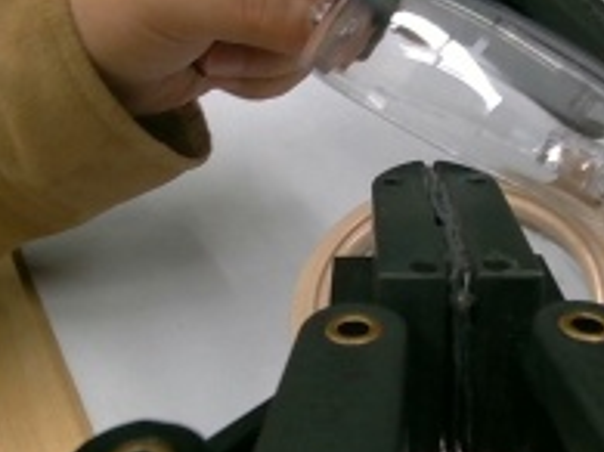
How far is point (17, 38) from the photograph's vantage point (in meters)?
0.217

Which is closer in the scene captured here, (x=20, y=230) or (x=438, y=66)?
(x=438, y=66)

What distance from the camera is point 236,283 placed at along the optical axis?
292 millimetres

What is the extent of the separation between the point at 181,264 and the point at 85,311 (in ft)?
0.144

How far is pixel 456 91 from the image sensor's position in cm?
13.7

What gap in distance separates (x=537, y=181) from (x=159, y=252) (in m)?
0.208

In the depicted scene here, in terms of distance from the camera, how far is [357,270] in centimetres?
9.2

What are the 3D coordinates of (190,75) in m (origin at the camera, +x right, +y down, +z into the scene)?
(-0.038, -0.052, 0.232)

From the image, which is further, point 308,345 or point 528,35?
point 528,35

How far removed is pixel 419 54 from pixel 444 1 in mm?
12

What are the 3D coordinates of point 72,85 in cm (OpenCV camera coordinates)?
(-7.2, -4.5, 21.8)

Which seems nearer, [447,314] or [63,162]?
[447,314]

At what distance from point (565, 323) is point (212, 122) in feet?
1.044

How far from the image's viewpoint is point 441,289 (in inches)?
3.01

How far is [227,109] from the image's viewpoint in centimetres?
37.5

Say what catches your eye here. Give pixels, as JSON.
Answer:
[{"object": "clear plastic lid", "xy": [500, 103]}]

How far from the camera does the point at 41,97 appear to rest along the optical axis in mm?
221

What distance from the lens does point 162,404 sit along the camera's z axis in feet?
0.864
